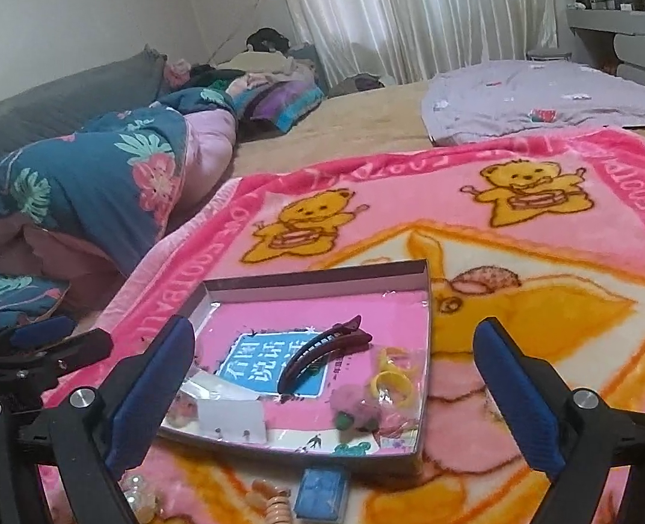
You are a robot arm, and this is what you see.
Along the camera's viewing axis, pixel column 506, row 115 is seventy-six centimetres out.
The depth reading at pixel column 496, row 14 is one hundred ninety-nine centimetres.
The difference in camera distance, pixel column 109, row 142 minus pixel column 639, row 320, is thirty-five centimetres.
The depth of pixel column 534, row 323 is thirty-one centimetres.
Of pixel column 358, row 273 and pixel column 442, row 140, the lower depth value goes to pixel column 358, row 273.
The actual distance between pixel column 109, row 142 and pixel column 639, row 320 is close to eighty-five centimetres.
